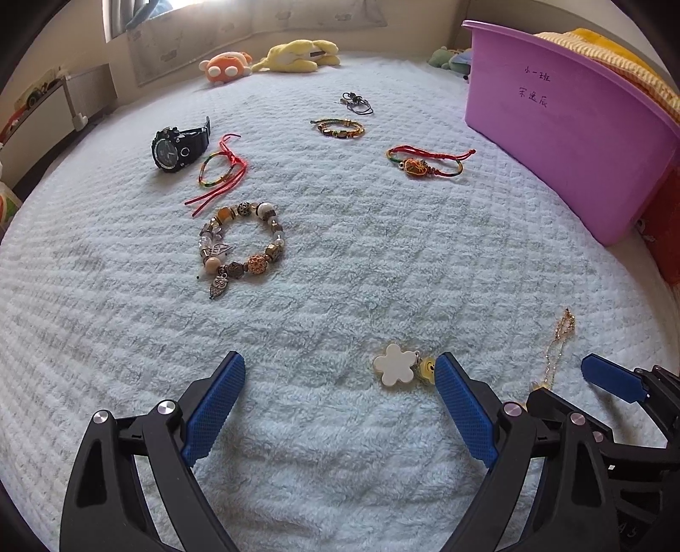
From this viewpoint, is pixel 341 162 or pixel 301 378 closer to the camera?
pixel 301 378

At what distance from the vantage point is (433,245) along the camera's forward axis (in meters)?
0.159

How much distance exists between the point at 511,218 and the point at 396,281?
130 mm

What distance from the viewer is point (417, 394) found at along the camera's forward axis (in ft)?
0.350

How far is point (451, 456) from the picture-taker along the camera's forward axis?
3.49 inches

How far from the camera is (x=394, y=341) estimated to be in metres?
0.122

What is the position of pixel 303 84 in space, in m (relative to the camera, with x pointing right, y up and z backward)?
(-0.076, 0.415, -0.420)

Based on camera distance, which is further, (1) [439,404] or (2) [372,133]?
(2) [372,133]

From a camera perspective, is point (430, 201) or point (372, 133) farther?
point (372, 133)

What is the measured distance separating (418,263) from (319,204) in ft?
0.264

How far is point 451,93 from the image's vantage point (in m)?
0.459

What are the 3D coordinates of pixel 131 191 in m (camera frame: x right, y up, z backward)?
(-0.230, 0.102, -0.204)

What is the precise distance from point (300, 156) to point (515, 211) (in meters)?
0.203

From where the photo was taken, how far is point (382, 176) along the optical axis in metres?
0.201

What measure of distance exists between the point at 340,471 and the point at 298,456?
0.018 m

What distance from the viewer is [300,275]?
0.468 feet

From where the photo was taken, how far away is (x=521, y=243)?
0.164 m

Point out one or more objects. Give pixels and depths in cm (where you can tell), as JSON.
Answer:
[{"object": "purple plastic tub", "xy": [565, 128]}, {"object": "braided bracelet", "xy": [340, 128]}, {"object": "beaded charm bracelet", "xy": [242, 246]}, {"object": "gold pendant", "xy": [425, 164], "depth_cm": 20.9}, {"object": "red cord bracelet", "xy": [221, 170]}, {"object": "white flower charm", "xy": [395, 365], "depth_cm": 11.4}]
